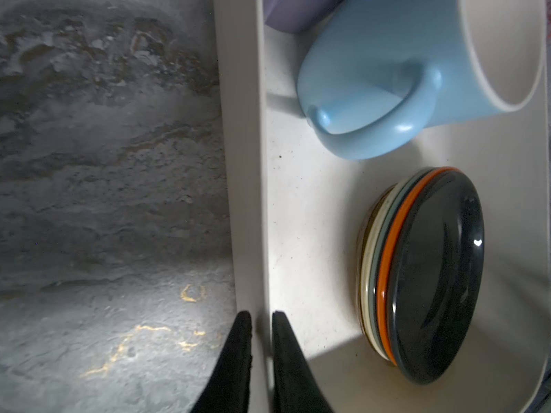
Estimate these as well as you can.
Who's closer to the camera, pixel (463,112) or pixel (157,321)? Pixel (463,112), by the look of it.
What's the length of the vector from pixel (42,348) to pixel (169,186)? Approximately 9 cm.
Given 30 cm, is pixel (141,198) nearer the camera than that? yes
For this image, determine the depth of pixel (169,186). Looks like 13 cm.
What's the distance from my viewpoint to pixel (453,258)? Roughly 20 cm.
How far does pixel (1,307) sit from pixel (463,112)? I get 21 cm.
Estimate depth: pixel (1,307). Estimated at 10 cm.
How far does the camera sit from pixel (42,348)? About 11 cm.
